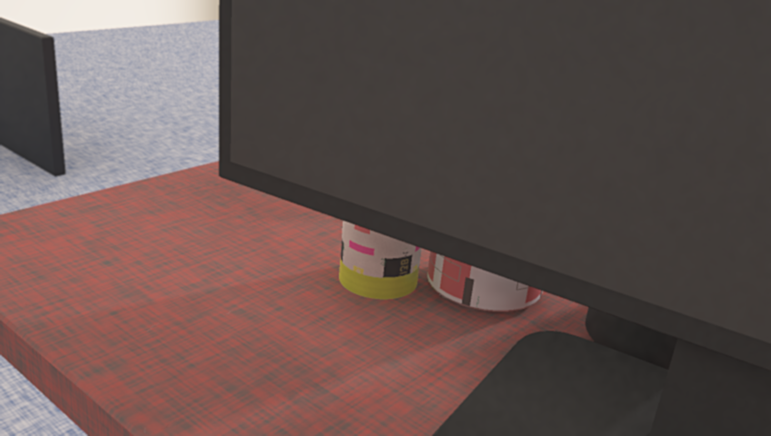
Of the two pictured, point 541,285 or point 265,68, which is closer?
point 541,285

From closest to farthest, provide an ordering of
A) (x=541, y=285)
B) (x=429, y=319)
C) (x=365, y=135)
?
(x=541, y=285)
(x=365, y=135)
(x=429, y=319)

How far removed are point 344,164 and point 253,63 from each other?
7.0 centimetres

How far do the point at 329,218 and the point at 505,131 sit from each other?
0.881 ft

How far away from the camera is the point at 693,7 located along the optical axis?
0.26 metres

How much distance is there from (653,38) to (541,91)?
4.7 centimetres

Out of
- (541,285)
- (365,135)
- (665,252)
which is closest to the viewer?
(665,252)

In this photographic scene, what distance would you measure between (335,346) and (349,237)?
74mm

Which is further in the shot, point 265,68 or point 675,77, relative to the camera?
point 265,68

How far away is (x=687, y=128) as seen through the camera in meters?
0.27

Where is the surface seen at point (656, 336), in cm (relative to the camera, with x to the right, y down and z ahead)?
(14.7, 6.4, 40.4)

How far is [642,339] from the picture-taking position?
409 mm

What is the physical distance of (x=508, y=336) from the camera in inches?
16.99

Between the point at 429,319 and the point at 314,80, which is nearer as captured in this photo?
the point at 314,80

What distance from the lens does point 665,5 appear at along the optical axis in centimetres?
26.3

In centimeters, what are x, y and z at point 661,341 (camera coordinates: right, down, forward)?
(14.9, 6.7, 40.5)

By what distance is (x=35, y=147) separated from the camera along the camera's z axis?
8.740ft

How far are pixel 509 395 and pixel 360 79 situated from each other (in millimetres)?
167

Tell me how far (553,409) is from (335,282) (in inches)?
6.58

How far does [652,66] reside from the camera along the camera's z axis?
0.27 metres

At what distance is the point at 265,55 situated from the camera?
1.202ft

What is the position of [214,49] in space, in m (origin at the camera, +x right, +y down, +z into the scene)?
(-1.083, -1.066, 4.729)

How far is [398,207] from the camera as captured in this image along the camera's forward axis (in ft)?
1.15
